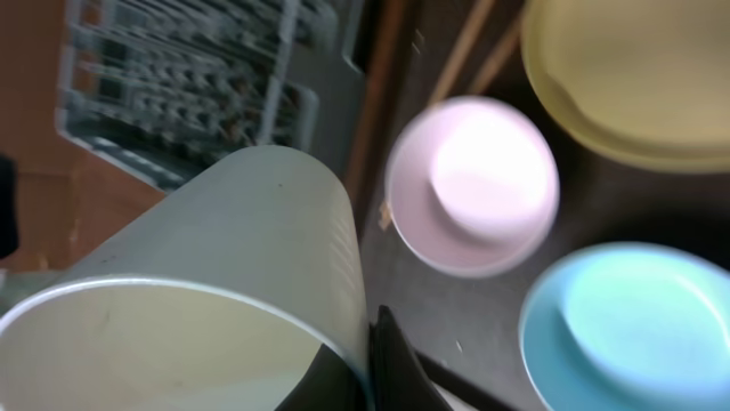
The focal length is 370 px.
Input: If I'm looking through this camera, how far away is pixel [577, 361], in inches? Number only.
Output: 9.8
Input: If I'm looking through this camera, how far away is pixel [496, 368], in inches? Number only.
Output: 11.3
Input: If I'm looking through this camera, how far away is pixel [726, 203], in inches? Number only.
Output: 8.4
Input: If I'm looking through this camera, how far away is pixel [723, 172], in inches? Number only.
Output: 8.4
